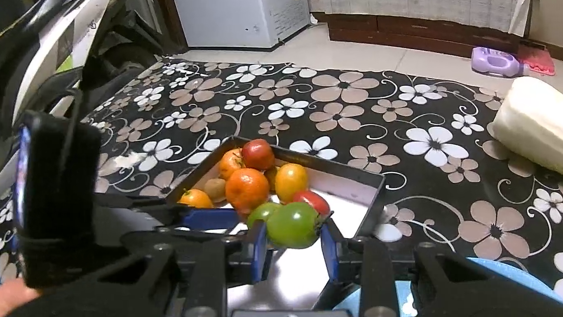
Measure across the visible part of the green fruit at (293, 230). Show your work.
True size ≈ 2.2 cm
Edges: (293, 202), (293, 248)
Size in pixels = 248 − 202 = 46 px
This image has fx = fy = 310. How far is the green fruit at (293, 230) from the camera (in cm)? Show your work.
Depth = focal length × true size / size in pixels = 310 × 2.2 / 46 = 14.8 cm
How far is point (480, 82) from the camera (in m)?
1.24
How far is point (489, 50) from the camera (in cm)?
128.8
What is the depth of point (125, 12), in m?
1.10
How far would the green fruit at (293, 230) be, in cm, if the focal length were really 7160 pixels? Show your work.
Depth = focal length × true size / size in pixels = 7160 × 2.2 / 46 = 342.4 cm
